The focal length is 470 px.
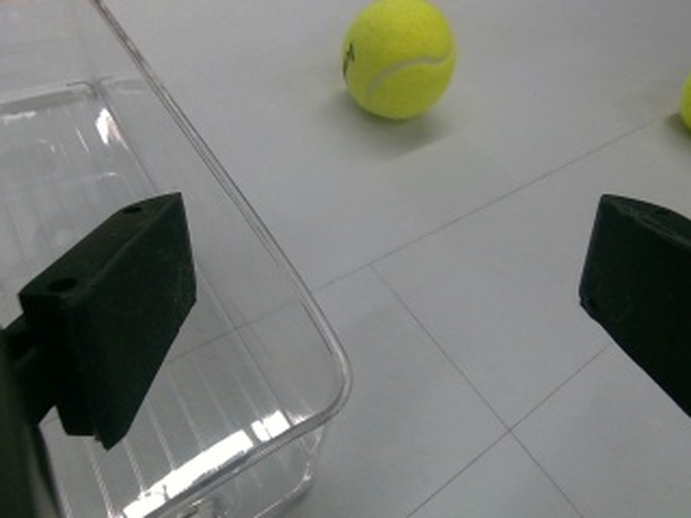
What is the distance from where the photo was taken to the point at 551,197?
0.866 ft

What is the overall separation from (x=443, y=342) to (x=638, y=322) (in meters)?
0.118

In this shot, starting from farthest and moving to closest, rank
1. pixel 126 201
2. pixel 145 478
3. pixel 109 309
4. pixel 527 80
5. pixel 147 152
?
pixel 527 80, pixel 147 152, pixel 126 201, pixel 145 478, pixel 109 309

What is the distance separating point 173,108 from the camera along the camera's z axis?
0.148 metres

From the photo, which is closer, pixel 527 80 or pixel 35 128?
pixel 35 128

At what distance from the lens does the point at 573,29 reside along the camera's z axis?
40.6 centimetres

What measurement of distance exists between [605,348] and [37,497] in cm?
21.9

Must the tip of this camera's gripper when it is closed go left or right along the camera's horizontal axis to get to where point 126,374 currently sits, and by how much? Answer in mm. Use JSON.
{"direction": "left", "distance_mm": 43}

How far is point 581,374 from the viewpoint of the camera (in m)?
0.197

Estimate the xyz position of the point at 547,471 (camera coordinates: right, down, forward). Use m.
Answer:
(0.075, 0.079, 0.171)

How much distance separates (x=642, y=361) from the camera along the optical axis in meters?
0.081

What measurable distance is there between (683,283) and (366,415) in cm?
12.4

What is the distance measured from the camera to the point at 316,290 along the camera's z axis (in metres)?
0.205

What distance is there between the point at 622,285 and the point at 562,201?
19.6 cm

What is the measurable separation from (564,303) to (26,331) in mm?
214

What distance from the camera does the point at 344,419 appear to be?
0.566ft

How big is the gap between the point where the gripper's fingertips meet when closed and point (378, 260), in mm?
112

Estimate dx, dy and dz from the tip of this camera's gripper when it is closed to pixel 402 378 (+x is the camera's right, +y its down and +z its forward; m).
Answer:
(0.015, 0.052, 0.078)

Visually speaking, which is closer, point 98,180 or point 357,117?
point 98,180

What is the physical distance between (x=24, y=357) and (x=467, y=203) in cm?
22.1

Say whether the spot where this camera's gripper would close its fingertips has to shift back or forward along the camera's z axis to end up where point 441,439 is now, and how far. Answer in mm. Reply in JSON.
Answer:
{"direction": "forward", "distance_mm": 66}

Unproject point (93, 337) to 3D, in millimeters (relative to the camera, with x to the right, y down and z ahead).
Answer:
(-36, 11, 67)

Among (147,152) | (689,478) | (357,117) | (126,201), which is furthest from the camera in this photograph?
(357,117)

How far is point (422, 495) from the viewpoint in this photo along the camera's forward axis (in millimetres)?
161

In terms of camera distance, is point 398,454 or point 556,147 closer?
point 398,454

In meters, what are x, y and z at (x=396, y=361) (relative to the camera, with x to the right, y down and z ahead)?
(0.021, 0.041, 0.189)

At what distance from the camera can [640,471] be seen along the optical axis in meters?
0.176
